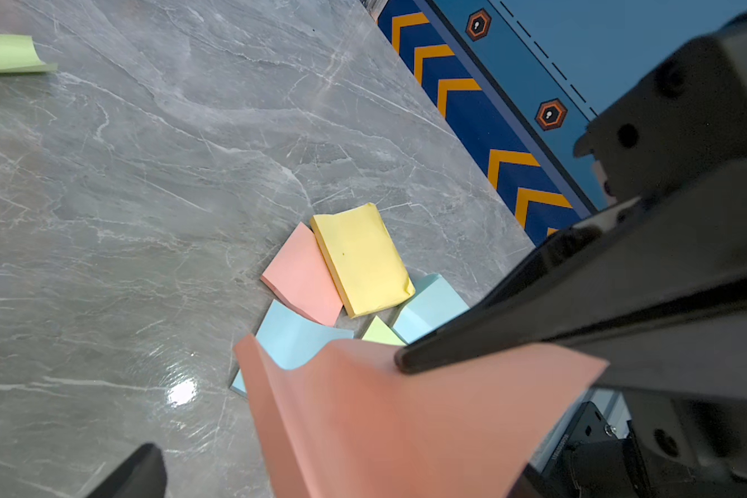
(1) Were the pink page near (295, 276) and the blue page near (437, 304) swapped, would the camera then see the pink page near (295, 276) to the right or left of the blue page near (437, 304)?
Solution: right
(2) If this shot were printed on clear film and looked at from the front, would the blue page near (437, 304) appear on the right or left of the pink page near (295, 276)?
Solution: right
